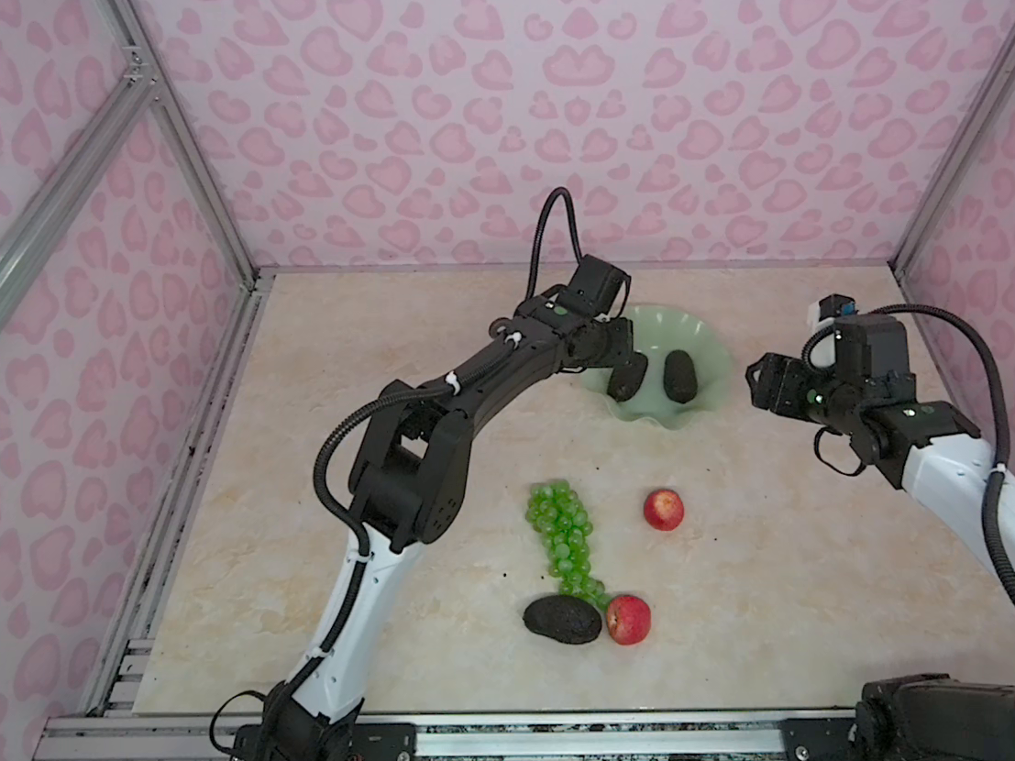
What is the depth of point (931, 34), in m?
0.942
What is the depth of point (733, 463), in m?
0.983
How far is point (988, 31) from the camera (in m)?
0.939
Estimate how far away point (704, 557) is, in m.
0.899
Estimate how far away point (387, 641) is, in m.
0.836
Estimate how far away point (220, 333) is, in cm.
120.1
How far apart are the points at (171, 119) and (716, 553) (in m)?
0.983
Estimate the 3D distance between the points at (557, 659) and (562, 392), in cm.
38.5
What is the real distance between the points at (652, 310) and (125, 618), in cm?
85.1
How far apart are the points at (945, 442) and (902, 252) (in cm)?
75.9
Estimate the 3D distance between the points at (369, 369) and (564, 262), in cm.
40.3
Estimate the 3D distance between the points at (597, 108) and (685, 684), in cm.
78.7
